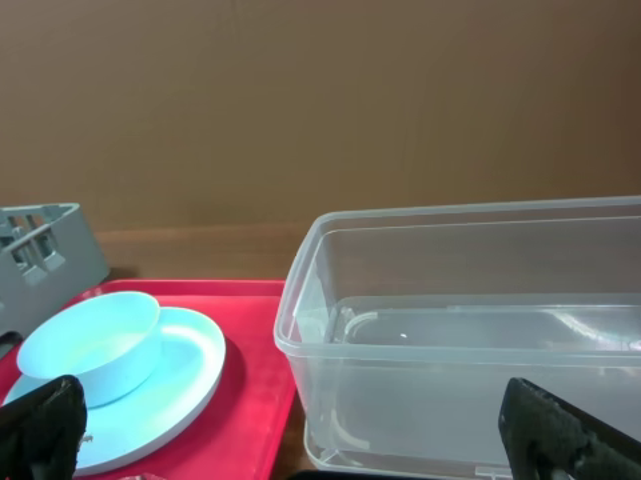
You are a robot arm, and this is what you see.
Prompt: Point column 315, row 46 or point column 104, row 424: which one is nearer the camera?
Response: point column 104, row 424

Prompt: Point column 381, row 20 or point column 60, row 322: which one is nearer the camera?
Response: point column 60, row 322

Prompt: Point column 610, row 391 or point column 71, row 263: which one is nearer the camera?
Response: point column 610, row 391

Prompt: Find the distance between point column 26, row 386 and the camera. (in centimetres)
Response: 34.9

